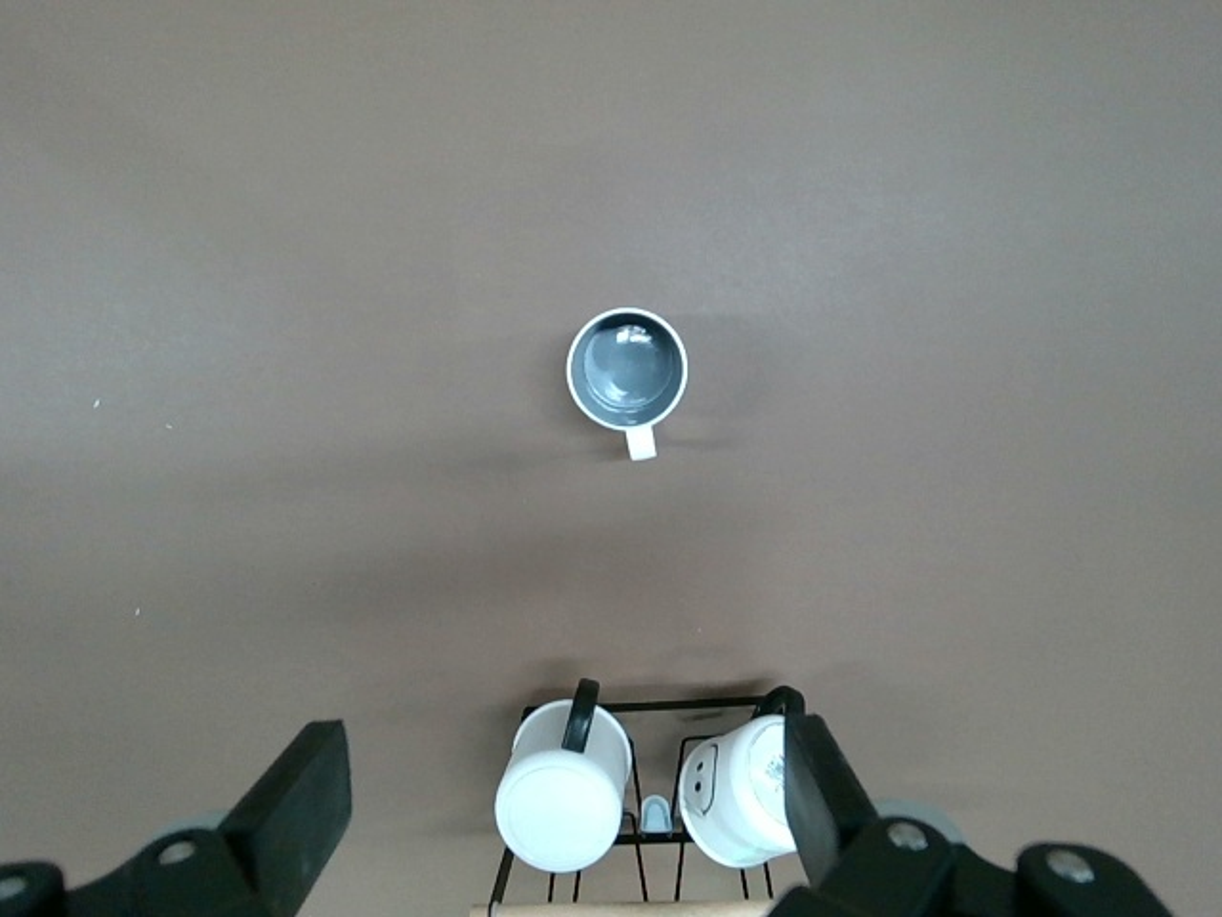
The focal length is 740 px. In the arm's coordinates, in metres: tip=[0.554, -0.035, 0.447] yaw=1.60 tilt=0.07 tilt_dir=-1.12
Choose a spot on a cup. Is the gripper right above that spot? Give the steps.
Cup: pixel (569, 763)
Going straight down, the gripper lands at: (632, 455)
Error right in the image ≈ -0.041 m
Error up in the image ≈ -0.193 m
Image right, in the arm's axes = (cos(yaw), sin(yaw)) = (cos(1.60), sin(1.60)) = (-0.029, 1.000)
Image up, in the arm's axes = (-sin(yaw), cos(yaw)) = (-1.000, -0.029)
Move = error right × image right + error up × image up = -0.041 × (-0.029, 1.000) + (-0.193) × (-1.000, -0.029) = (0.194, -0.035) m
New position = tip + move = (0.554, -0.035) + (0.194, -0.035) = (0.748, -0.070) m
Distance to move = √(0.194² + (-0.035)²) = 0.197 m
Lined up (within 0.02 m)? 0.197 ≥ 0.02, so no
